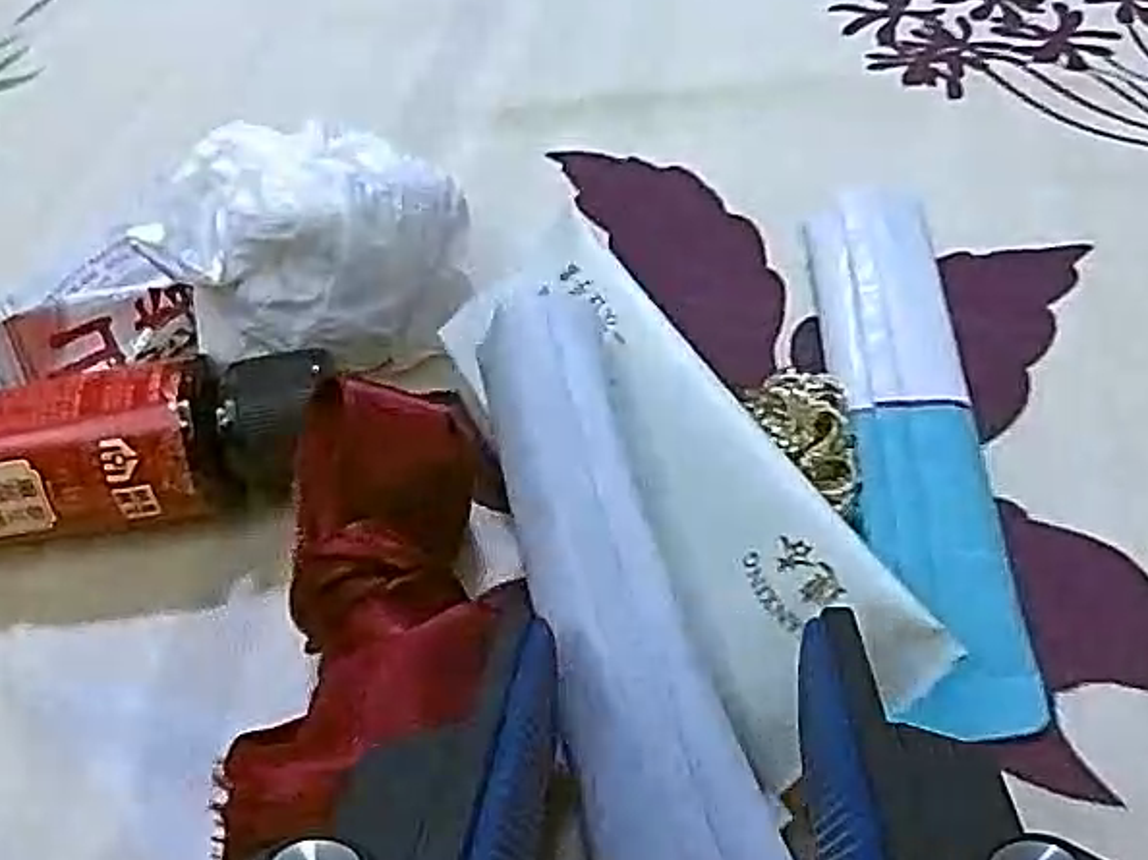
Would a block dropped immediately to the image-right of the small red bottle at 155,443 crowd the space between the small red bottle at 155,443 and the white strip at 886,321? Yes.
Suppose the camera faces due south. Is the small red bottle at 155,443 on the west or east side of the white strip? East.
